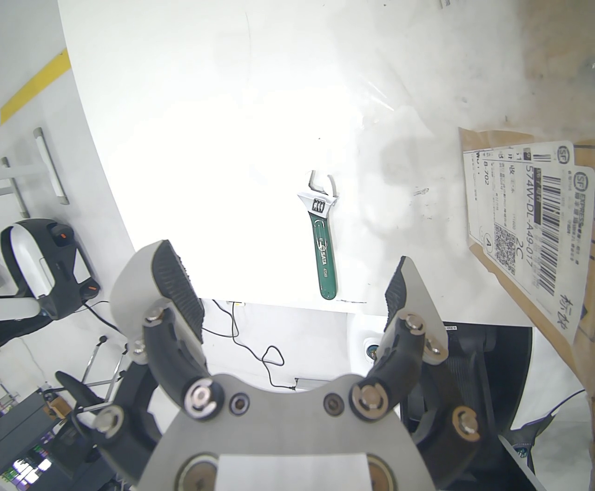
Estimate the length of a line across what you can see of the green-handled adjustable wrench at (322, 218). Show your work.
Real span ≈ 12.5 cm
Opposite edges: (311, 170), (336, 276)
Span in the image = √((336 - 311)² + (276 - 170)²) = 109 px
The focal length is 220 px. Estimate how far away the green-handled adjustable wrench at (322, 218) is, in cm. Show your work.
Depth = focal length · real span / span in the image = 220 · 12.5 / 109 = 25.2 cm
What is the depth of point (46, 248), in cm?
132.0
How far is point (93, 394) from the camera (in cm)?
149.4
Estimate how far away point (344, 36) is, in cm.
17.9
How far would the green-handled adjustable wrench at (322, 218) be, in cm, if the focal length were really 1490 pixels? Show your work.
Depth = focal length · real span / span in the image = 1490 · 12.5 / 109 = 170.9 cm
